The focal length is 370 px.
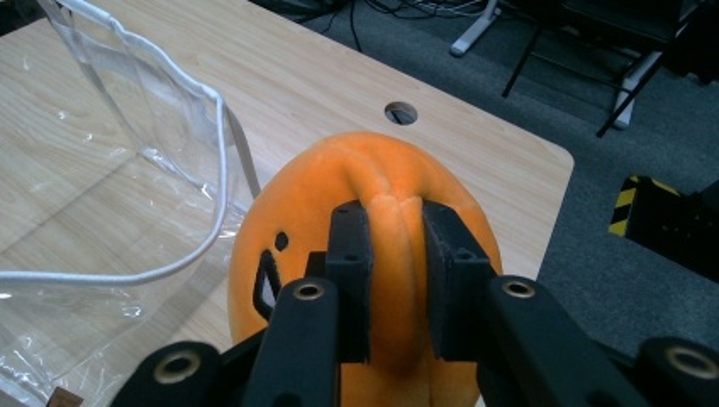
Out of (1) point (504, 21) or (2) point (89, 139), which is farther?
(1) point (504, 21)

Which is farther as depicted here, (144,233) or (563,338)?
(144,233)

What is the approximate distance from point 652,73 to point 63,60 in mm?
1745

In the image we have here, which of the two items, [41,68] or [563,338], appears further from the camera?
[41,68]

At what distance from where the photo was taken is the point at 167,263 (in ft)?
1.242

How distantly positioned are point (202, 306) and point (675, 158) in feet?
6.177

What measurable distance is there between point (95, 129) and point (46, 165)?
6.8 cm

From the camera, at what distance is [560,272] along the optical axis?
1.164 m

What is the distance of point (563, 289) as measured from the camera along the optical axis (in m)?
1.134

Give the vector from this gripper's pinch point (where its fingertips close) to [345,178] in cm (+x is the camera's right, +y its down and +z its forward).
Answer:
(-1.3, -1.4, 0.1)

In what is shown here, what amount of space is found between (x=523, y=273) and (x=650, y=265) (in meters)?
1.120

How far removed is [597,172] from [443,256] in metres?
1.630

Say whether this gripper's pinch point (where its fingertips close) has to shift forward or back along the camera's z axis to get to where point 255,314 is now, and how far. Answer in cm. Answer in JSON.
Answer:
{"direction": "forward", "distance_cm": 3.5}

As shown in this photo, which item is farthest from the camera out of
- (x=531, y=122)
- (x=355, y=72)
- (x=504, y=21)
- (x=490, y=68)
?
(x=504, y=21)

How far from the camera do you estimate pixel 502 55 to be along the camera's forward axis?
5.863 feet

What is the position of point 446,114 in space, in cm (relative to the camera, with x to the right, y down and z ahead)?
(13.1, -13.2, 54.9)

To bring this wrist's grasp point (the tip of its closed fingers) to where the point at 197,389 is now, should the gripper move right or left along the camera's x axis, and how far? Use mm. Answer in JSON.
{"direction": "left", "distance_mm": 31}

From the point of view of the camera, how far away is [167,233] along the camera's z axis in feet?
1.302

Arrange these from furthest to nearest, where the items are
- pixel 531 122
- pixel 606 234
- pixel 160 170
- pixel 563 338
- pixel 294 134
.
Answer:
pixel 531 122 > pixel 606 234 > pixel 294 134 > pixel 160 170 > pixel 563 338

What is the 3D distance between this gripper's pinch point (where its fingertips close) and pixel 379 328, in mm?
34

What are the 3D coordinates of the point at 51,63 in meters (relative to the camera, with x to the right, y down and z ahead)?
(-0.434, -0.198, 0.518)

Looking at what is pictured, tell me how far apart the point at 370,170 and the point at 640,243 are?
150.3 centimetres

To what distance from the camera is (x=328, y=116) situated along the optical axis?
0.520 meters

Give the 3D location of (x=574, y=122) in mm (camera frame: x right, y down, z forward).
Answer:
(918, -343, 1565)

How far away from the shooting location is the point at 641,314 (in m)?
1.111

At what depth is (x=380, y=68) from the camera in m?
0.591

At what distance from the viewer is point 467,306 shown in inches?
2.93
